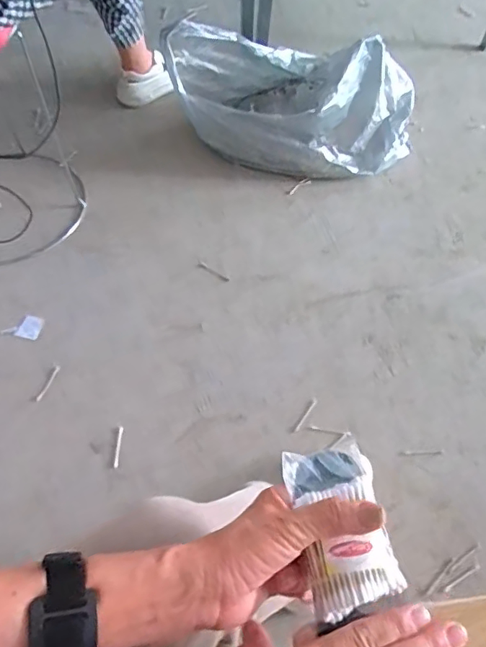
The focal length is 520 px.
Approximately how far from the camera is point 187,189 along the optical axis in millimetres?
1227

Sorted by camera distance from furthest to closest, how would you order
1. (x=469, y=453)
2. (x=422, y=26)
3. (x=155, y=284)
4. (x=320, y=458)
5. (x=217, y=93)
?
1. (x=422, y=26)
2. (x=217, y=93)
3. (x=155, y=284)
4. (x=469, y=453)
5. (x=320, y=458)

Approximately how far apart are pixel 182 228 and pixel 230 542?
918mm

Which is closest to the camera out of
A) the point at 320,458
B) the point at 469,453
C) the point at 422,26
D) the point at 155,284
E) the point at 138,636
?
the point at 138,636

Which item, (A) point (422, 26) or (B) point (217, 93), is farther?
(A) point (422, 26)

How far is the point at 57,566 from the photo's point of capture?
0.297m

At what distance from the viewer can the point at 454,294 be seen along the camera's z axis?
3.604ft

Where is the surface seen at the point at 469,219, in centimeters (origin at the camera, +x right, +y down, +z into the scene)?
(53.3, -24.5, 121.5)

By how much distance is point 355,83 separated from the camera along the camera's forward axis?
1.141 metres

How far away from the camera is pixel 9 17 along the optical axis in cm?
80.4

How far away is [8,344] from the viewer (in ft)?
3.320

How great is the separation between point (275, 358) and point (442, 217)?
1.815ft

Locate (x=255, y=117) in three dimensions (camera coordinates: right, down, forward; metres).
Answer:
(0.028, -0.454, 1.140)

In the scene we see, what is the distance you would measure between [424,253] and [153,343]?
0.635 meters

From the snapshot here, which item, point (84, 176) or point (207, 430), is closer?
point (207, 430)

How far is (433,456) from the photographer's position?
36.26 inches

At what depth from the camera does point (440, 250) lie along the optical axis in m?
1.164

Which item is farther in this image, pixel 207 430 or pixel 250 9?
pixel 250 9

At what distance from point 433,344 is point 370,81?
61.1 centimetres

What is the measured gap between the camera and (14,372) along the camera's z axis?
98.0 cm

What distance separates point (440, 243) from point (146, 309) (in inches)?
26.61

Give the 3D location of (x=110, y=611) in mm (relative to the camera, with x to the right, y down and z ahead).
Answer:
(-75, 164, 294)

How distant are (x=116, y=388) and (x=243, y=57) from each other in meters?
0.813
